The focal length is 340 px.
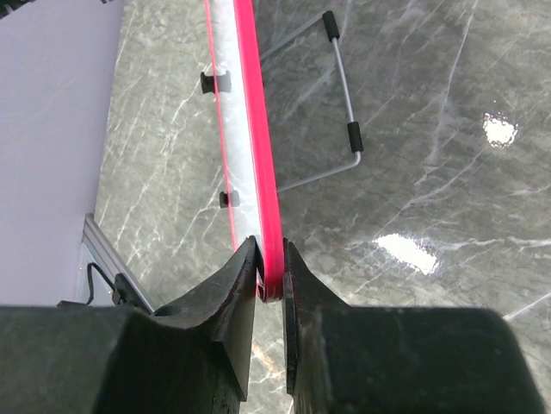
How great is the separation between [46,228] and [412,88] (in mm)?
772

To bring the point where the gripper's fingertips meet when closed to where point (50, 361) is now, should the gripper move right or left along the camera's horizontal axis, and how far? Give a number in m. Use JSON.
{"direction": "left", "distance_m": 0.016}

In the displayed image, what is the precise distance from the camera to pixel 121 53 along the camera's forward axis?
60.7 cm

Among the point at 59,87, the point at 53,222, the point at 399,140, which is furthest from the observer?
the point at 53,222

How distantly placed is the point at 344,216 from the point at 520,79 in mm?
170

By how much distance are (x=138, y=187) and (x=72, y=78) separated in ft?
0.78

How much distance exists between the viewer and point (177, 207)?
515 mm

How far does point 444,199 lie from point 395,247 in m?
0.06

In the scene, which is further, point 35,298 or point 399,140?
point 35,298

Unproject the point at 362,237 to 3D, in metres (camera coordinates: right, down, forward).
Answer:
(0.074, 0.030, 0.313)

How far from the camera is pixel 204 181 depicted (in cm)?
46.7

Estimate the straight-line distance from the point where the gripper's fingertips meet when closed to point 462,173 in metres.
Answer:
0.18

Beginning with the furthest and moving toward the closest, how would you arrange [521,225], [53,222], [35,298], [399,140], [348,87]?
[35,298] > [53,222] > [348,87] > [399,140] > [521,225]

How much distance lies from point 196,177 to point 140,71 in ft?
0.77

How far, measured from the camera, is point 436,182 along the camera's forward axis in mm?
267

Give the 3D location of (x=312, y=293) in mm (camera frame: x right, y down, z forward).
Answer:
(8, 23, 87)

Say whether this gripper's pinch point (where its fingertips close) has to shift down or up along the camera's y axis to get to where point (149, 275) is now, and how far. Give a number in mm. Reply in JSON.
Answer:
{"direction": "down", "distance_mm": 105}

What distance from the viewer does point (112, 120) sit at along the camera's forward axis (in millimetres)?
651

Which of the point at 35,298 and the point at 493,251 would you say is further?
the point at 35,298

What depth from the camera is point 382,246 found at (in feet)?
0.99

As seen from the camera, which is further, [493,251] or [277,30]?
[277,30]

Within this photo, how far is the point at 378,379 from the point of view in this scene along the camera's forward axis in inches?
1.18

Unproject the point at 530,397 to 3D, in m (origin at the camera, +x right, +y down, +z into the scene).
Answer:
(0.022, 0.017, 0.029)

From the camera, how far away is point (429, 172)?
270 millimetres

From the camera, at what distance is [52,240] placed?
74.2 cm

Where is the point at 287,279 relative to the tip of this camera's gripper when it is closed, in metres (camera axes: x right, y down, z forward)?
(0.007, 0.003, -0.051)

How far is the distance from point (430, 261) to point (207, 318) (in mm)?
250
